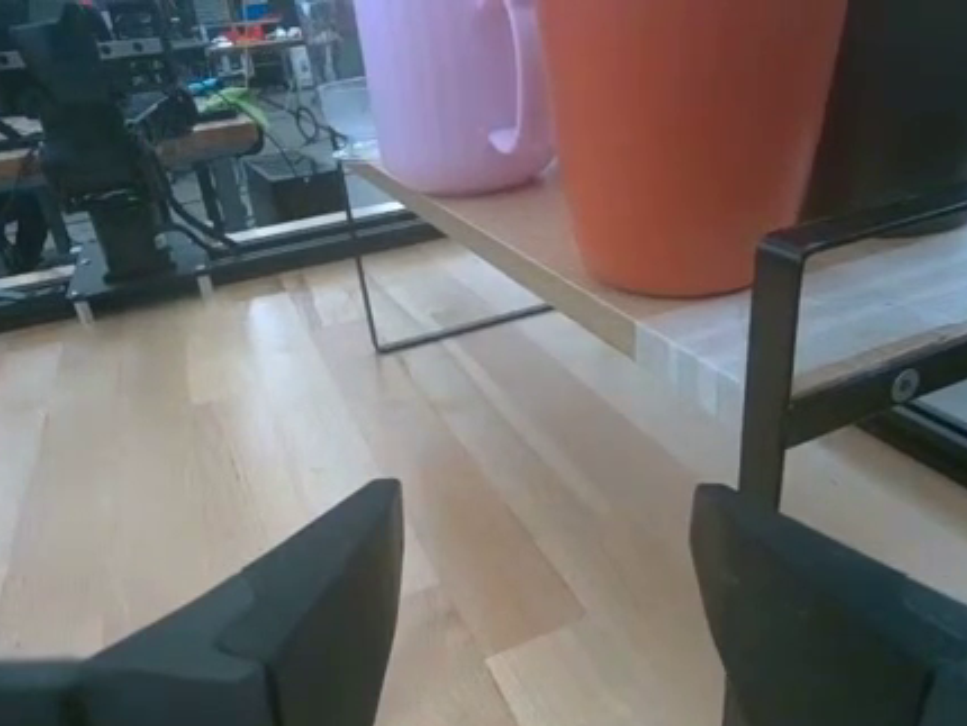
Along the approach vector, what's the offset from the TCP to the handle seen at (x=525, y=135)?
A) 39 cm
B) 77 cm
C) 19 cm
-> C
To point my fingers straight at the handle seen at (x=525, y=135), up or down in my image?
A) down
B) up
-> B
